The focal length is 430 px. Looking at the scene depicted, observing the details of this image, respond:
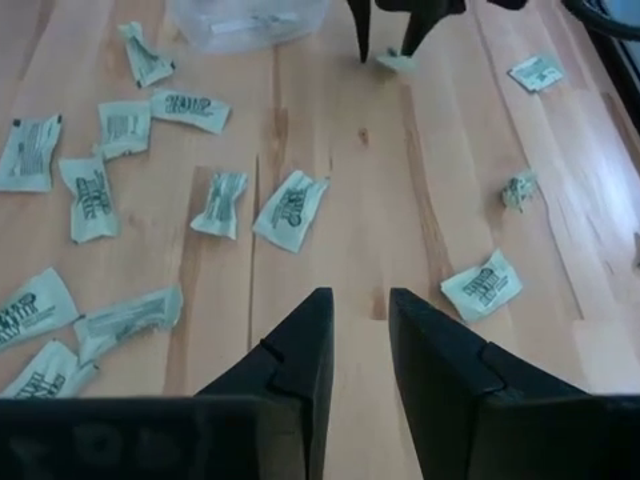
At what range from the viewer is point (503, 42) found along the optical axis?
0.44m

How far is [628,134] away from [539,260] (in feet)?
0.65

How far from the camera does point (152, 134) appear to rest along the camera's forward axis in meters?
0.32

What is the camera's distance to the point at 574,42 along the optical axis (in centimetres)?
46.5

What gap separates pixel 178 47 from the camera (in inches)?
14.31

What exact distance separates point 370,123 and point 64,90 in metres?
0.23

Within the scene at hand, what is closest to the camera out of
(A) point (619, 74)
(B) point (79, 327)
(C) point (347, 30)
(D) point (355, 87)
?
(B) point (79, 327)

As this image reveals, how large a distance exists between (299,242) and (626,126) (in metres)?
0.35

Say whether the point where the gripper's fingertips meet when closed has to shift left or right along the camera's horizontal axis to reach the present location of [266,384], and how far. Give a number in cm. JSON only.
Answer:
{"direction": "left", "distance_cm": 2.1}

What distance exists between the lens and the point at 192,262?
274 millimetres

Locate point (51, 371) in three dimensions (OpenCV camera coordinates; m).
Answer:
(-0.141, 0.069, 0.230)

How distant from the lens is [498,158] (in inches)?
14.19

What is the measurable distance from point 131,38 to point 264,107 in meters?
0.12

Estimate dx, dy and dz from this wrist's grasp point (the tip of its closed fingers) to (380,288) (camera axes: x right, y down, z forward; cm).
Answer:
(2.7, 1.4, 17.7)

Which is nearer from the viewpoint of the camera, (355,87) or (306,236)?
(306,236)

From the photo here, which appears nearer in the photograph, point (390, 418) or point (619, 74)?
point (390, 418)

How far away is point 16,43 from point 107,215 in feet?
0.59

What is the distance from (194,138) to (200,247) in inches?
3.58

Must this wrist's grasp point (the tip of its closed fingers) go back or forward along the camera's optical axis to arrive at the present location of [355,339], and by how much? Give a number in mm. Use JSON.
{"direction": "forward", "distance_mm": 158}

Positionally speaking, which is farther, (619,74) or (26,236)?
(619,74)

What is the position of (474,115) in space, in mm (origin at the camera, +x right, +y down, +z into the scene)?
(137, -111, 381)

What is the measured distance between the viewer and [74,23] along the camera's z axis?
0.36 m

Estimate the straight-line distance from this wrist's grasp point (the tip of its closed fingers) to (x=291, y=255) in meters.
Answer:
0.18

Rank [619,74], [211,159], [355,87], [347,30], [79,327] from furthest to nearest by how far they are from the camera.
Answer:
[619,74]
[347,30]
[355,87]
[211,159]
[79,327]

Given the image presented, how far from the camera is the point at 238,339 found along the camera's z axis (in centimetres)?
25.6

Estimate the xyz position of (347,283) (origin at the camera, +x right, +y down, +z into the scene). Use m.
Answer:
(0.018, 0.028, 0.284)

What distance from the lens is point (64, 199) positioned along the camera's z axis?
0.28 meters
